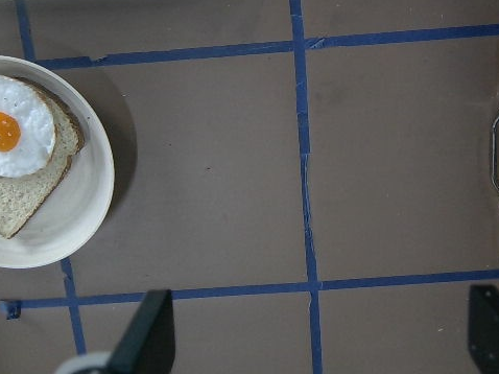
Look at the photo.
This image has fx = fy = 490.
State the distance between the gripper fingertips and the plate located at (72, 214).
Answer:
Roughly 14.7 inches.
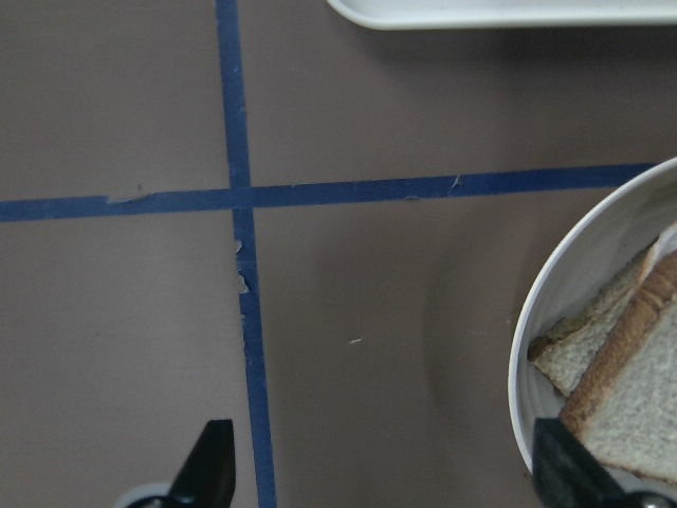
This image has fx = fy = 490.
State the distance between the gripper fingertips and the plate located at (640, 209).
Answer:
Roughly 5.9 inches.
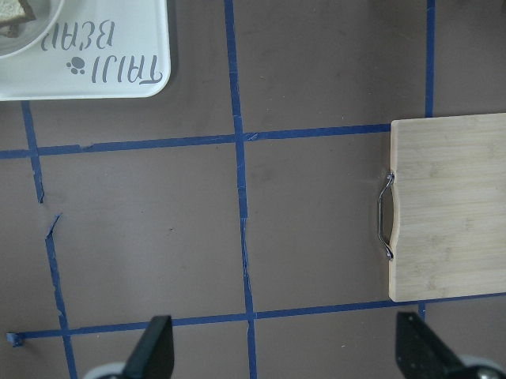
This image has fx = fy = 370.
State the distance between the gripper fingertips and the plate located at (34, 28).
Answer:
Roughly 17.0 inches.
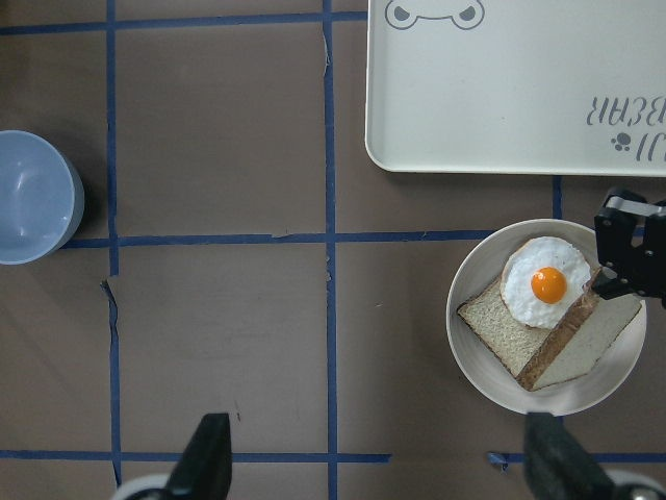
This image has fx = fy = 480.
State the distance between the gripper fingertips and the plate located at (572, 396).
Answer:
Roughly 16.4 inches.
